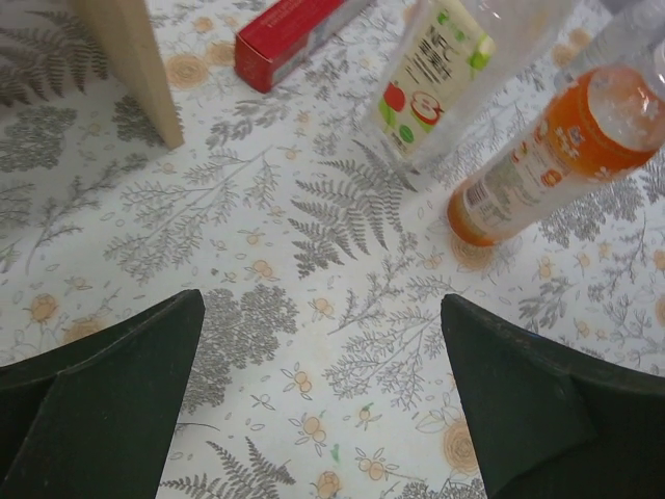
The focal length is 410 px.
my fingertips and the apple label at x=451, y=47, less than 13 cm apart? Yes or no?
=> No
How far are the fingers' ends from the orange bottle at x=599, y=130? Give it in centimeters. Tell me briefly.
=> About 18.6 cm straight-line.
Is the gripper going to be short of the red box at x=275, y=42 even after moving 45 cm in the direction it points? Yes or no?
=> No
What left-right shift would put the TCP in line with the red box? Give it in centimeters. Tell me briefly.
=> 4.2 cm left to line up with the red box.
